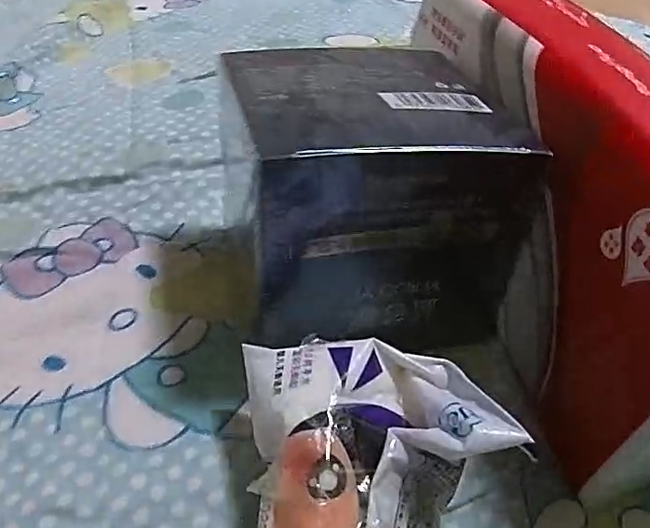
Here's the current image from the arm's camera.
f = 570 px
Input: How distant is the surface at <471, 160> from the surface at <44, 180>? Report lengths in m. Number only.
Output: 0.158
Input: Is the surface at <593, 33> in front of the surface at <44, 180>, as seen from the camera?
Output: yes
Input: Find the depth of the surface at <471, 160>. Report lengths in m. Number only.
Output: 0.133
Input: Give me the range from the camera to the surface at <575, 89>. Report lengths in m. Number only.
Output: 0.137
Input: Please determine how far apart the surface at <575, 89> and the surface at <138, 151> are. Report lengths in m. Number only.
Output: 0.164
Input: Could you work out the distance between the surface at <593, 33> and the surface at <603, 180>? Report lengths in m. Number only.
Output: 0.079
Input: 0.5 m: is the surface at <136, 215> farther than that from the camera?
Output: no
